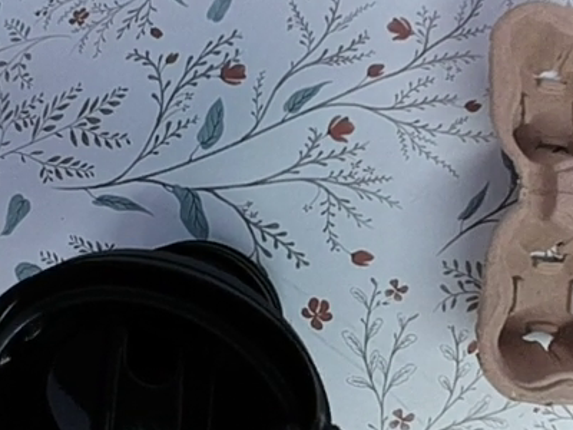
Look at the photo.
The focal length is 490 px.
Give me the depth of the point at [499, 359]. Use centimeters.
21.7 cm.
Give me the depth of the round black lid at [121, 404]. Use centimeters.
12.2 cm.
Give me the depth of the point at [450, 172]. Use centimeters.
26.7 cm.
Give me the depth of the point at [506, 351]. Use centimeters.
22.8 cm.
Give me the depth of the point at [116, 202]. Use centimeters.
28.9 cm.
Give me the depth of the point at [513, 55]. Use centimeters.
23.0 cm.
